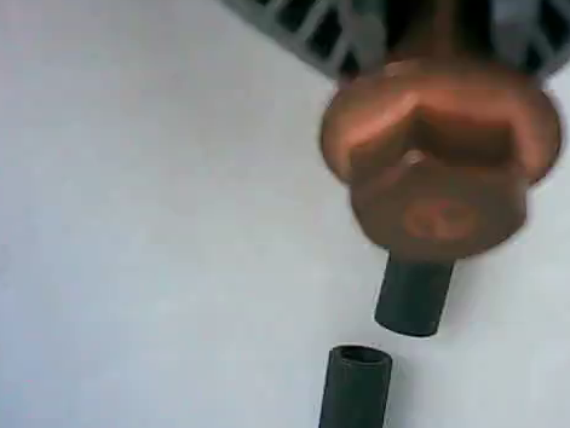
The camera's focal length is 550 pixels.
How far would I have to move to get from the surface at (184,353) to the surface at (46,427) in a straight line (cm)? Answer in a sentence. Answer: The surface at (184,353) and the surface at (46,427) are 8 cm apart.
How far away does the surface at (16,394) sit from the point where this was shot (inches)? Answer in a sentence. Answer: The surface at (16,394) appears at a camera distance of 11 in.
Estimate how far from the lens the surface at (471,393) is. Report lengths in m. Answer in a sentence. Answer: Along the camera's viewing axis, the surface at (471,393) is 0.33 m out.
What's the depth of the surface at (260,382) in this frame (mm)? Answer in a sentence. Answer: Measured from the camera, the surface at (260,382) is 307 mm away.
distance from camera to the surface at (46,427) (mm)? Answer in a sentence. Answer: The surface at (46,427) has a depth from the camera of 284 mm.
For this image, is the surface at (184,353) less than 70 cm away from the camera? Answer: yes
